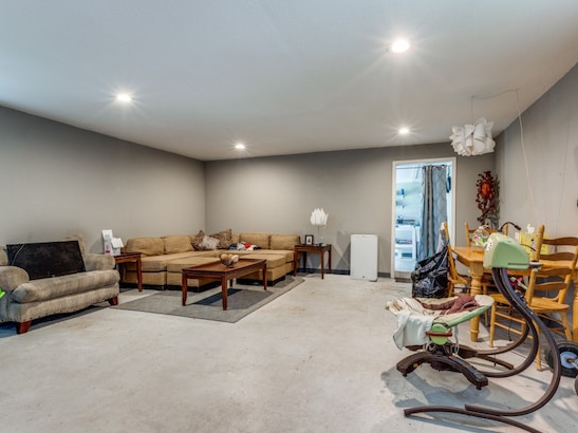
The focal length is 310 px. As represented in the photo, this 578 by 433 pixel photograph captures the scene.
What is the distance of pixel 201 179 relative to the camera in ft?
23.2

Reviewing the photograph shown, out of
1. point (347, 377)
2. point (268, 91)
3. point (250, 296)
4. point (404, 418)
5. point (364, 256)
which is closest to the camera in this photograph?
point (404, 418)

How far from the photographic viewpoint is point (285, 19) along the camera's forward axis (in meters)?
2.03

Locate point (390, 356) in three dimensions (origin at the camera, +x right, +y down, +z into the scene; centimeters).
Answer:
(82, 113, 250)

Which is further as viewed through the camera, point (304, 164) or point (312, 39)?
point (304, 164)

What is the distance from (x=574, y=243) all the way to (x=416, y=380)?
1552mm

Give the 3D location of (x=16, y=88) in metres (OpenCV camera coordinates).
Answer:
(-2.71, -1.28, 3.07)

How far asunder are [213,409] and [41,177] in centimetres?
386

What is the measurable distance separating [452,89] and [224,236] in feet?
15.5

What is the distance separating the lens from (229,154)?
21.2 feet

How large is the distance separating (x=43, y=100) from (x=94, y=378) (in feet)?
9.94

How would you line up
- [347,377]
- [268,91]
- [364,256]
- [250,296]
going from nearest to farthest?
[347,377]
[268,91]
[250,296]
[364,256]

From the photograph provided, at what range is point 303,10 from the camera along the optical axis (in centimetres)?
194

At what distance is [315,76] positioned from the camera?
9.37ft

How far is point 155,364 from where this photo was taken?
7.77ft

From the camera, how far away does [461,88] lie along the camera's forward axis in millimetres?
3126

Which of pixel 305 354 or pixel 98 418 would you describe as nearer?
pixel 98 418

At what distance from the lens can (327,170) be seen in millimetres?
6160

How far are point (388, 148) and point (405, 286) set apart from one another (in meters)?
2.50

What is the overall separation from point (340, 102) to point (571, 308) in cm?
299

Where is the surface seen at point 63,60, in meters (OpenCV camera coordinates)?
(-1.86, -1.29, 2.55)

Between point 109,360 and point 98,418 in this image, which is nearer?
point 98,418

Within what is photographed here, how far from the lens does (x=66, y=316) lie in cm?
355
